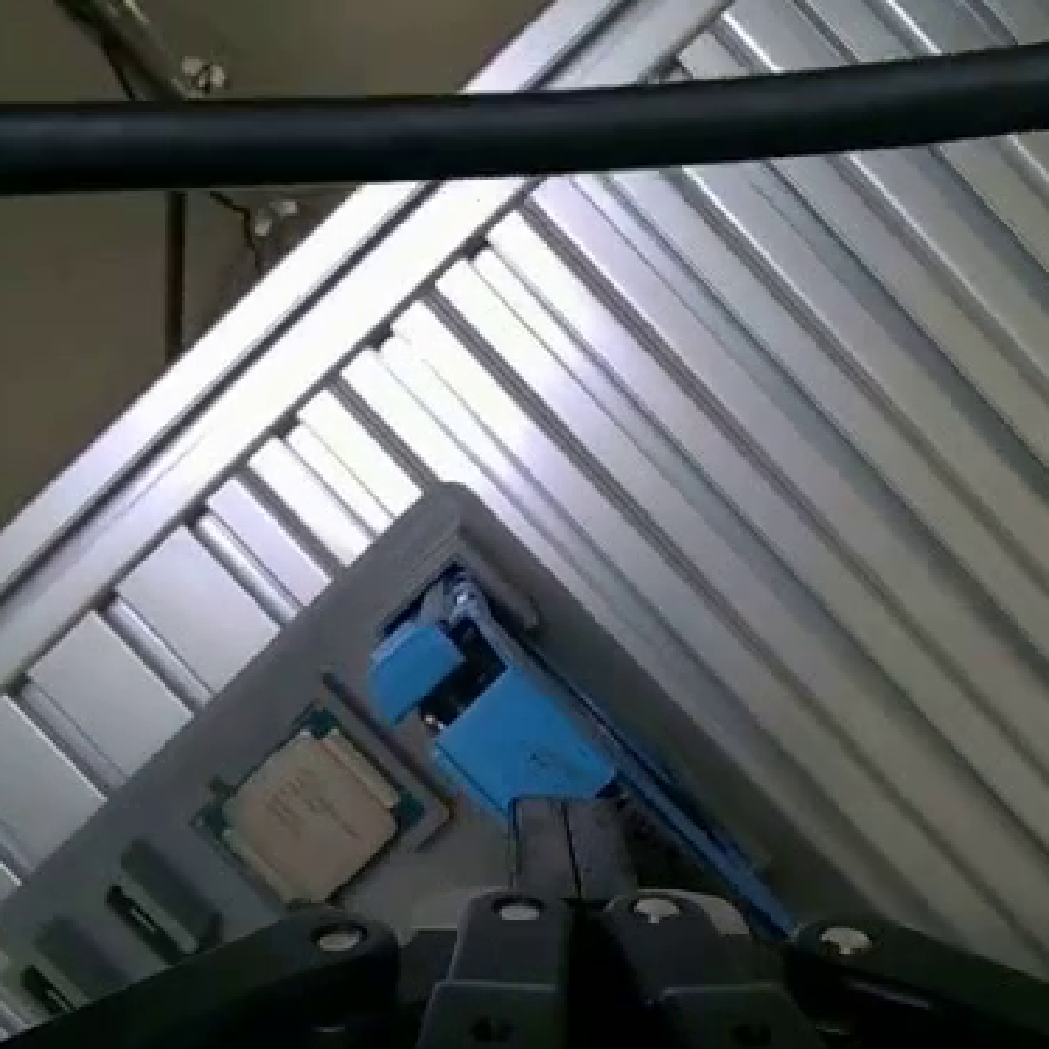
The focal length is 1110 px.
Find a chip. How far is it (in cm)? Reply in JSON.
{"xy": [315, 811], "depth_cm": 32.7}
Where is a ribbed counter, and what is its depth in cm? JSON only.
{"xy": [983, 402], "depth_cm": 34.3}
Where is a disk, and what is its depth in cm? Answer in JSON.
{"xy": [489, 719], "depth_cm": 18.4}
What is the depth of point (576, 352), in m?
0.343
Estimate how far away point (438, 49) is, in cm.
117.4
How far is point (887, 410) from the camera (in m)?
0.344
